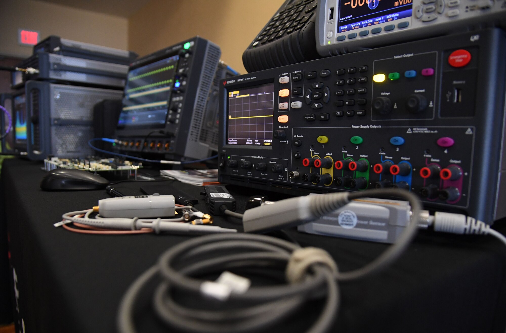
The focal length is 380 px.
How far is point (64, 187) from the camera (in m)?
0.626
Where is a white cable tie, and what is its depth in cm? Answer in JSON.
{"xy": [306, 262], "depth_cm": 27.5}
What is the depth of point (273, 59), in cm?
63.4
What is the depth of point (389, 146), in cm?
45.3
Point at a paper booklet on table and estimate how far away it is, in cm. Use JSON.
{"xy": [193, 176], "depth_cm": 78.7}
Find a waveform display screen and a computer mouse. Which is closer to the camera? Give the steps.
Waveform display screen: at (148, 94), depth ≈ 109.7 cm
Computer mouse: at (72, 180), depth ≈ 63.2 cm
Comparison: 63.2 < 109.7
Closer: computer mouse
